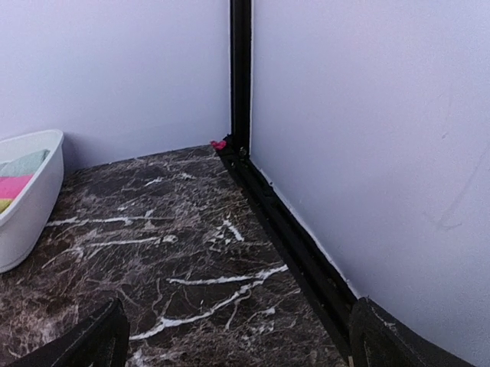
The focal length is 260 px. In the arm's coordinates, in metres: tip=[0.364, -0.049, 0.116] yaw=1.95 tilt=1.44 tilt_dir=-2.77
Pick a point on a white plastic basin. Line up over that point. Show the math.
White plastic basin: pixel (23, 221)
Going straight down, the gripper lands: below the image
Offset right in the image ≈ -0.237 m
Offset up in the image ≈ 0.111 m
Image right, in the arm's axes = (cos(yaw), sin(yaw)) = (cos(1.95), sin(1.95)) = (-0.370, 0.929)
Image up, in the arm's axes = (-sin(yaw), cos(yaw)) = (-0.929, -0.370)
Move = offset right · image right + offset up · image up = -0.237 · (-0.370, 0.929) + 0.111 · (-0.929, -0.370) = (-0.015, -0.261) m
Target = tip + move = (0.364, -0.049) + (-0.015, -0.261) = (0.349, -0.310) m
Distance to move = √((-0.015)² + (-0.261)²) = 0.261 m
Lined up before moving (within 0.02 m)? 0.261 ≥ 0.02, so no
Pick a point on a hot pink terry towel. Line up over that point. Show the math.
Hot pink terry towel: pixel (11, 185)
Going straight down, the gripper lands: below the image
Offset right in the image ≈ -0.286 m
Offset up in the image ≈ 0.154 m
Image right, in the arm's axes = (cos(yaw), sin(yaw)) = (cos(1.95), sin(1.95)) = (-0.370, 0.929)
Image up, in the arm's axes = (-sin(yaw), cos(yaw)) = (-0.929, -0.370)
Move = offset right · image right + offset up · image up = -0.286 · (-0.370, 0.929) + 0.154 · (-0.929, -0.370) = (-0.037, -0.323) m
Target = tip + move = (0.364, -0.049) + (-0.037, -0.323) = (0.327, -0.372) m
Distance to move = √((-0.037)² + (-0.323)²) = 0.325 m
Lined up before moving (within 0.02 m)? 0.325 ≥ 0.02, so no
